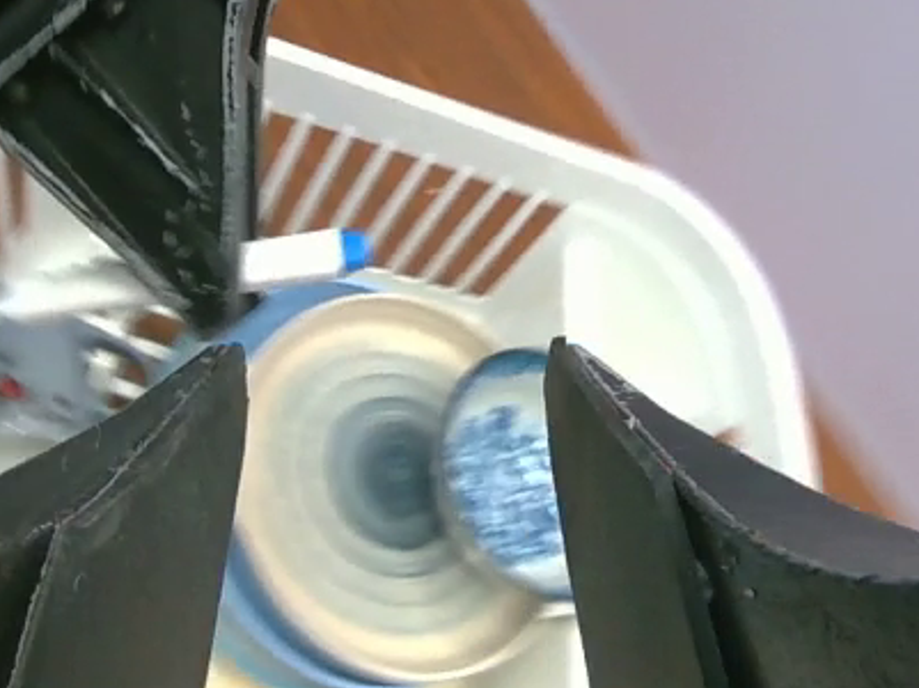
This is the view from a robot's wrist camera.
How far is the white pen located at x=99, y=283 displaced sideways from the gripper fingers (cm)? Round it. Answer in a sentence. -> The left/right gap between the gripper fingers and the white pen located at x=99, y=283 measures 8 centimeters to the left.
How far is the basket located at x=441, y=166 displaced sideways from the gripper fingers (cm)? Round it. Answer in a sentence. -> The left/right gap between the gripper fingers and the basket located at x=441, y=166 measures 2 centimeters to the right.
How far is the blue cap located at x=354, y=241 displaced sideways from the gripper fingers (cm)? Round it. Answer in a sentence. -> The left/right gap between the gripper fingers and the blue cap located at x=354, y=241 measures 1 centimeter to the left.
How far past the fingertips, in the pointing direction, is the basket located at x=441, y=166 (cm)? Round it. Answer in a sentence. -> Along the gripper's pointing direction, the basket located at x=441, y=166 lies ahead of the fingertips by 28 centimeters.
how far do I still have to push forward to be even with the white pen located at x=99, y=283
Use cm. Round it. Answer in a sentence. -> In the gripper's forward direction, the gap from the tips to the white pen located at x=99, y=283 measures 6 centimeters.
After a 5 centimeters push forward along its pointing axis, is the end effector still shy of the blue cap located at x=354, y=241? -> yes
